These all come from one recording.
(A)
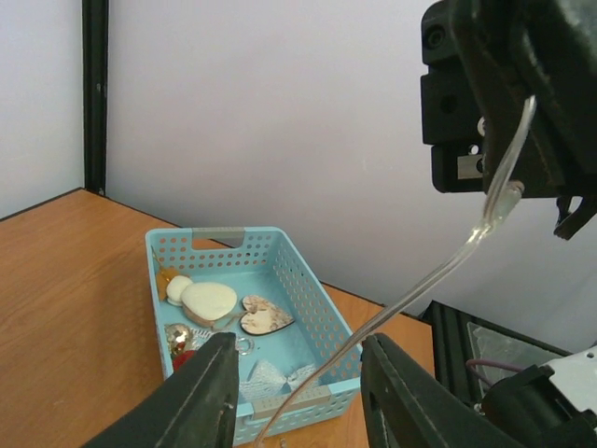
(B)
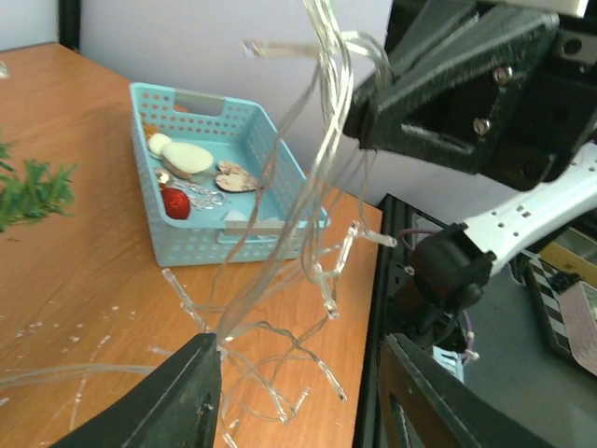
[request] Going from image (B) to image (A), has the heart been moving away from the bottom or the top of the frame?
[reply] the top
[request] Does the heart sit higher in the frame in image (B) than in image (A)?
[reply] yes
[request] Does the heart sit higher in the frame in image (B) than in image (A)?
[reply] yes
